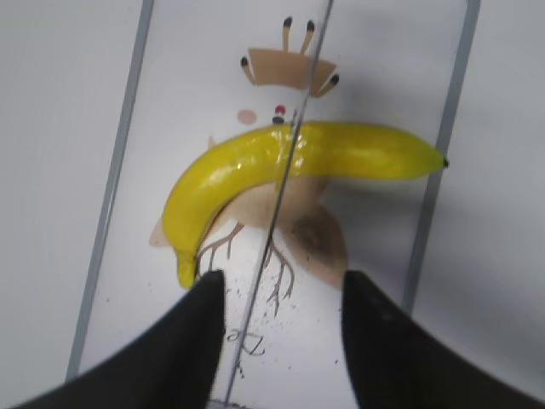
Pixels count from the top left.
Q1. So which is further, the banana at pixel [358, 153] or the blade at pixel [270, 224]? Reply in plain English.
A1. Comparing the banana at pixel [358, 153] with the blade at pixel [270, 224], the object at greater depth is the blade.

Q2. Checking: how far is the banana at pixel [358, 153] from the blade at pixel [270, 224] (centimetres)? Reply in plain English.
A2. Taking depth into account, the banana at pixel [358, 153] and the blade at pixel [270, 224] are 7.9 centimetres apart.

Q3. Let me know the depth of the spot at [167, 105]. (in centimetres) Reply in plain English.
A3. The spot at [167, 105] appears at a camera distance of 29.1 centimetres.

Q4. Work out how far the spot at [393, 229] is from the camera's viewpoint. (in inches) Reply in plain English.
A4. From the lens, the spot at [393, 229] is about 11.0 inches away.

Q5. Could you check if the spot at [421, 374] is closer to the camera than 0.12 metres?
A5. Yes

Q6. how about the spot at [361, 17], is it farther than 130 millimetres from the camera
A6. Yes

